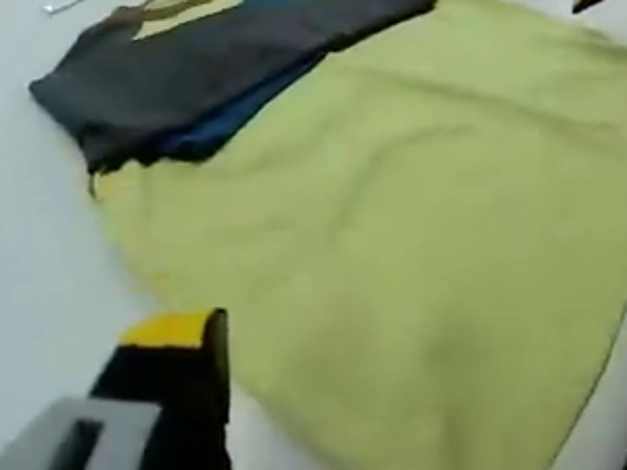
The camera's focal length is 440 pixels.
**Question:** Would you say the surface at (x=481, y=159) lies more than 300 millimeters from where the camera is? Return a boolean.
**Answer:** False

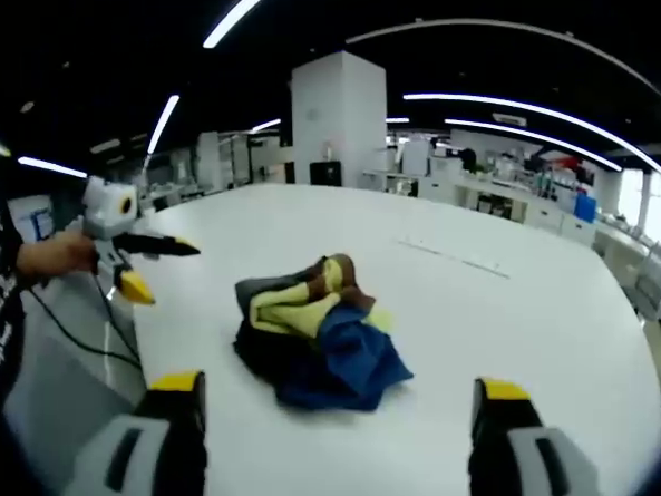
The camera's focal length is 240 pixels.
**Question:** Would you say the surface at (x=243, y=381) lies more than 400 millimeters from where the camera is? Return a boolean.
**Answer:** False

